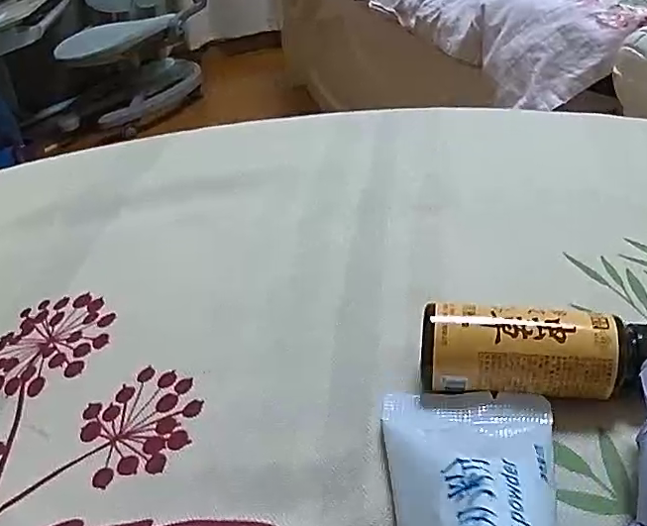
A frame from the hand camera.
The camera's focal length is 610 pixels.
Q1. For this image, determine the depth of pixel (x=127, y=10). Report lengths in meters.
A1. 2.181 meters.

Q2. Of the tablecloth at pixel (x=243, y=276) and pixel (x=444, y=51), which has the smaller depth?
A2. The tablecloth at pixel (x=243, y=276).

